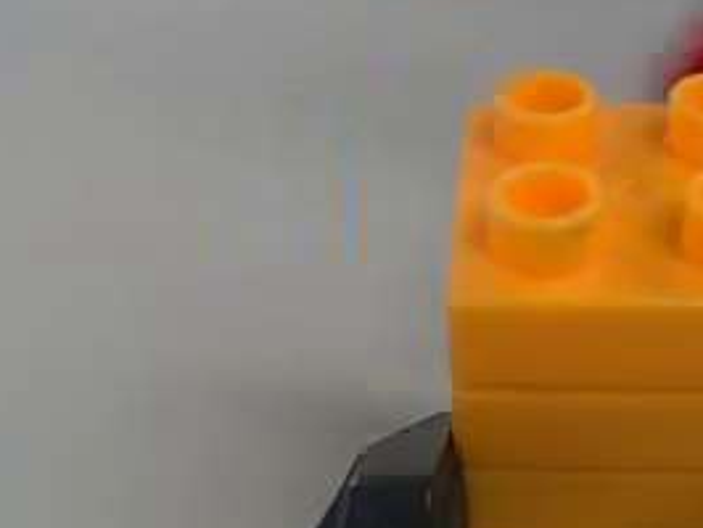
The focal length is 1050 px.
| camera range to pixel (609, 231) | 0.089 meters. |
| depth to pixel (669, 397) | 0.086 meters. |
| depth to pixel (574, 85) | 0.099 meters. |
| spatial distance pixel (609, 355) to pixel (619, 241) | 0.010 meters. |
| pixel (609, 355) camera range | 0.084 meters. |
